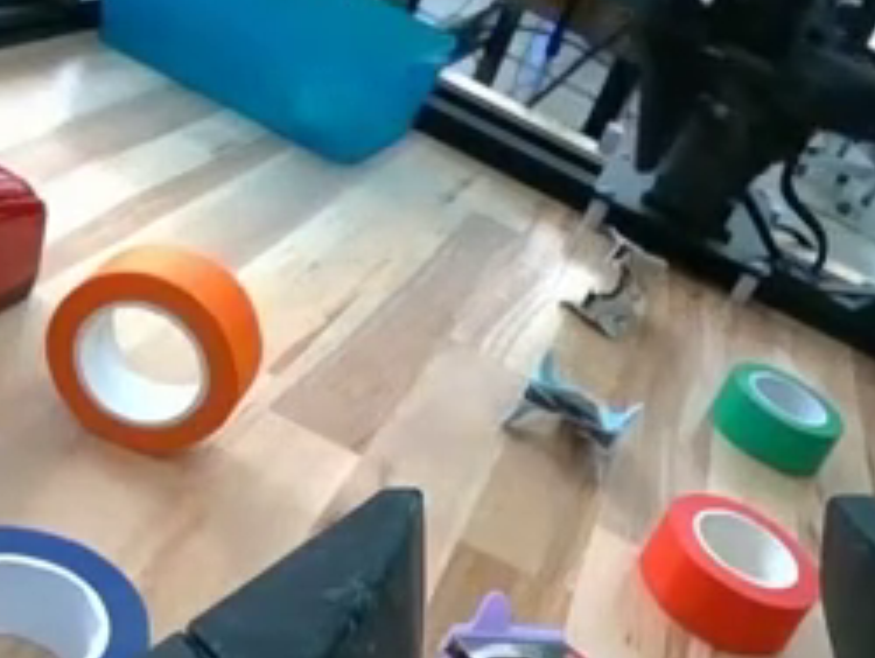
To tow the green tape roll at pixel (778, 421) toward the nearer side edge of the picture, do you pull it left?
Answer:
no
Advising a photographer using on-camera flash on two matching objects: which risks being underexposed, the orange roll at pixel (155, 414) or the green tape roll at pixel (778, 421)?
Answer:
the green tape roll
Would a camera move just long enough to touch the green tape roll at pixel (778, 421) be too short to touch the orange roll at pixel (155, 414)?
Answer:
no
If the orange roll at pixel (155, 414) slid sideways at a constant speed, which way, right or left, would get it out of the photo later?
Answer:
right
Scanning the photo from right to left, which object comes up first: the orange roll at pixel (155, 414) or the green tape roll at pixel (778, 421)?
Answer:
the green tape roll
